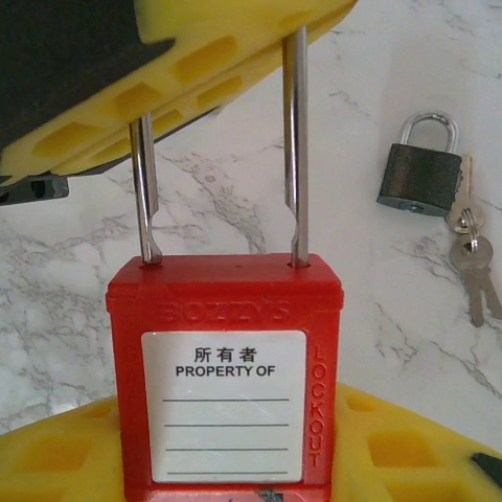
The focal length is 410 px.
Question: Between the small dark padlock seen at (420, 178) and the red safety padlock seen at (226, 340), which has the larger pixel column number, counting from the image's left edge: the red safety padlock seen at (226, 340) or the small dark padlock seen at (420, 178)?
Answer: the small dark padlock

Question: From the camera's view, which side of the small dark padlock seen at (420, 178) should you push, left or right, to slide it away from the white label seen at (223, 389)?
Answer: left

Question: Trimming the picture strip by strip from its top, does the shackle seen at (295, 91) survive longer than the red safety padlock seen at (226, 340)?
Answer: no

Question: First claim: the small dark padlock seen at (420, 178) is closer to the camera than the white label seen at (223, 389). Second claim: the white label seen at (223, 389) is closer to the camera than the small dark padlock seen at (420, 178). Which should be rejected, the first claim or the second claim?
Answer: the first claim

